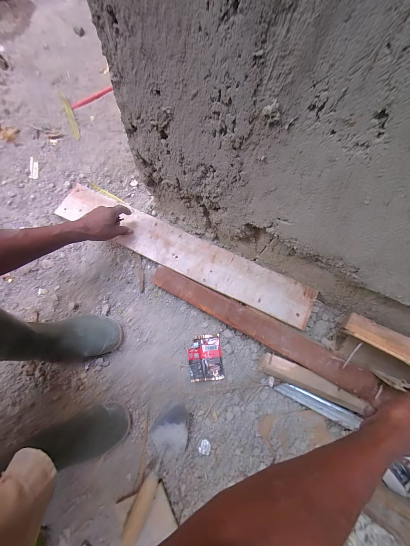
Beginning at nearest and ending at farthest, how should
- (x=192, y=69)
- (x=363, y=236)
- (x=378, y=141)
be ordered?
(x=378, y=141)
(x=192, y=69)
(x=363, y=236)

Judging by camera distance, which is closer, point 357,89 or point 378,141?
point 357,89

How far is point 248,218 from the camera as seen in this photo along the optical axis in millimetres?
445

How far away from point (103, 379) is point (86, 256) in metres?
0.340

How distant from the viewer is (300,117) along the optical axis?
0.255 m

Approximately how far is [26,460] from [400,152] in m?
0.469

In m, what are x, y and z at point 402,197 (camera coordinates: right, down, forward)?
(0.218, -0.080, 0.269)

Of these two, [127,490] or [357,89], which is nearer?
[357,89]

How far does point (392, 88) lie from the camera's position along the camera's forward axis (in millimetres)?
203

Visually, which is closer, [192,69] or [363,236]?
[192,69]

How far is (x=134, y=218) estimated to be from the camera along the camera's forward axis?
0.631 m

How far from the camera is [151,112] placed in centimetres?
34.5

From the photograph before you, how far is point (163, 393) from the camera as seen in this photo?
524mm

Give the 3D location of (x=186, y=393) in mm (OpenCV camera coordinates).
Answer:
(-52, 313, 529)

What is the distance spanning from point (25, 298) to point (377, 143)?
29.55 inches

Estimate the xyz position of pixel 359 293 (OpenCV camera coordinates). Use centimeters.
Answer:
(32.2, 4.9, 48.6)

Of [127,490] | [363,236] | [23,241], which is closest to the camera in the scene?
[363,236]

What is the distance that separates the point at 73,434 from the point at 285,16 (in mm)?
739

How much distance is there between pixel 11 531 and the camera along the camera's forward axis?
145 millimetres

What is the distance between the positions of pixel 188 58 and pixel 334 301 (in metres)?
0.556

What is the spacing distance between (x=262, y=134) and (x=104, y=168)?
585 mm

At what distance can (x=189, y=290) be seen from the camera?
1.824 feet

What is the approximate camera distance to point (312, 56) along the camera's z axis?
0.211 m
